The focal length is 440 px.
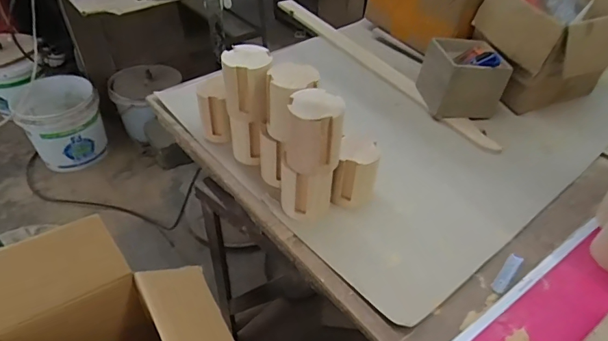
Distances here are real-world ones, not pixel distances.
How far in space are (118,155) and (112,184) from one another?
0.141 metres

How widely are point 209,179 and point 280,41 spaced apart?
152.7cm

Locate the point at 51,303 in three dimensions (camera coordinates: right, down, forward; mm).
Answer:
(-400, 210, 697)

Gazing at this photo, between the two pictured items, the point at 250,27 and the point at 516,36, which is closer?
the point at 516,36

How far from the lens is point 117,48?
177.3 centimetres

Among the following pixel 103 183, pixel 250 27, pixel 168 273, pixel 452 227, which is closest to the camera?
pixel 452 227

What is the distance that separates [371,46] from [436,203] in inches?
21.92

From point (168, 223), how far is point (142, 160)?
35.6 centimetres

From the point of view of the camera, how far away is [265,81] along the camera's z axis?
649mm

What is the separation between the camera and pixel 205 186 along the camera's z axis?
798mm

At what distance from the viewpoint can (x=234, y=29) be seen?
7.305 feet

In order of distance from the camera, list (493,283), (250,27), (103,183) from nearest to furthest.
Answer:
1. (493,283)
2. (103,183)
3. (250,27)

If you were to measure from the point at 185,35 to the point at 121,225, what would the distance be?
0.839 metres

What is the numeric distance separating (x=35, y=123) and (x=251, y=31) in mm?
1060

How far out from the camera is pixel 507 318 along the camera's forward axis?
1.869ft

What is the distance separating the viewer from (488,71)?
80.9 centimetres

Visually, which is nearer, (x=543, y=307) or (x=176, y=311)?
(x=543, y=307)

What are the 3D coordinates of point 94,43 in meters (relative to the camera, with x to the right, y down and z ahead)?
(-0.812, -0.493, 1.710)

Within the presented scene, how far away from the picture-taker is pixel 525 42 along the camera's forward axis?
80.7 centimetres

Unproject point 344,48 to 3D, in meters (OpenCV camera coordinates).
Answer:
(0.096, -0.292, 1.049)

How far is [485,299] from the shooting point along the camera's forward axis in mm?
603

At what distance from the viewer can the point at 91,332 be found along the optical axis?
765 mm
